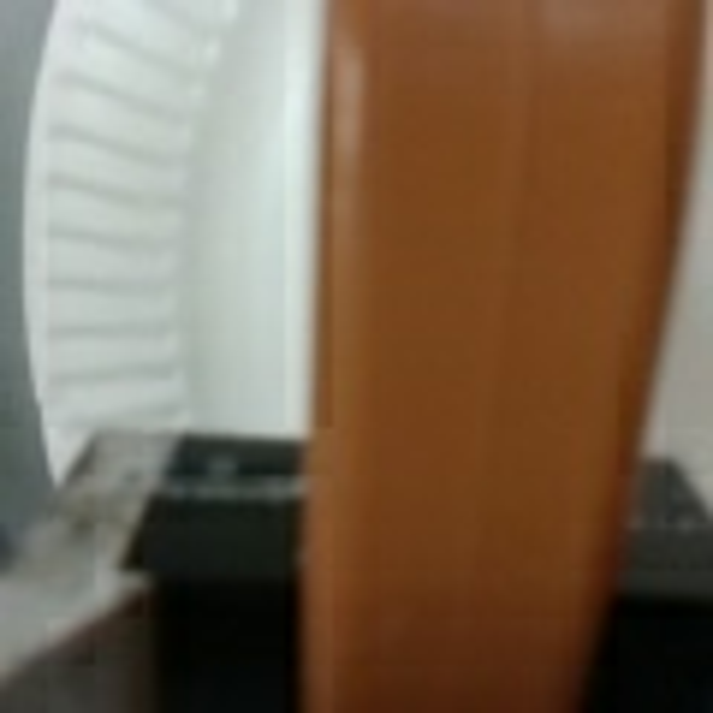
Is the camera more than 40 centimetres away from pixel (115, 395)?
No.
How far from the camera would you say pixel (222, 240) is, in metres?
Estimated at 0.162 metres.
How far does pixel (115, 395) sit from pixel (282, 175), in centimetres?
Close to 5.2 centimetres.
